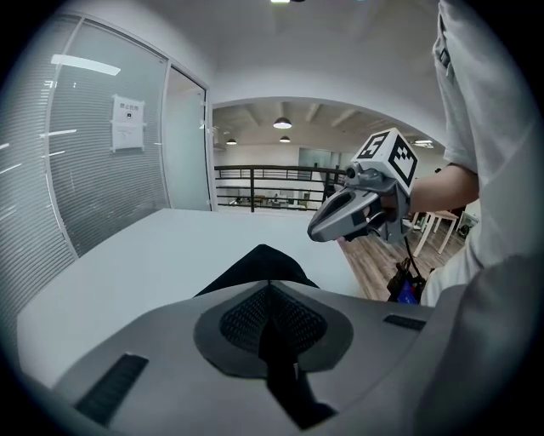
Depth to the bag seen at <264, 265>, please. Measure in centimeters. Approx. 17.8 cm
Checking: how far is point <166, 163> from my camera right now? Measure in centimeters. Approx. 111.0 cm
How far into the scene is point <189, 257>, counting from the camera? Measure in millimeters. Approx. 332 mm
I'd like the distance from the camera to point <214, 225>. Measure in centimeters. Approx. 52.4 cm
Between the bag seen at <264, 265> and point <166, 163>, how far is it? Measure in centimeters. Approx. 159.8 cm
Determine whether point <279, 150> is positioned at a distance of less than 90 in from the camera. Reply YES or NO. NO
